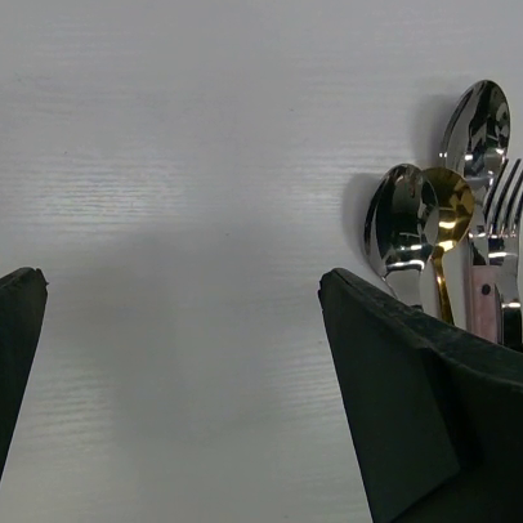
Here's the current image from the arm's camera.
- is the silver spoon at column 477, row 135 left of the jaws
(Y/N)
- N
- how far ahead of the gripper tips is the silver spoon at column 477, row 135 along its axis
In millimetres, please. Roughly is fine.
- about 108 mm
